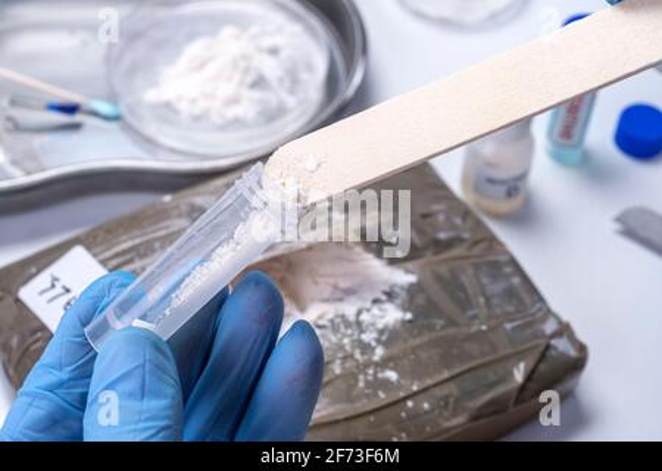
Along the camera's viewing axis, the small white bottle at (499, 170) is 24 inches out.
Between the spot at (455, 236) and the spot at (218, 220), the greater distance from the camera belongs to the spot at (455, 236).
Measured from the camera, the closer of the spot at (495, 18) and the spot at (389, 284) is the spot at (389, 284).
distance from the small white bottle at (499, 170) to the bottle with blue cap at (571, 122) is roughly 2 inches
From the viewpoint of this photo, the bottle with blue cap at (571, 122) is 25 inches away.
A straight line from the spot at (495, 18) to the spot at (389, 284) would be 8 inches long.
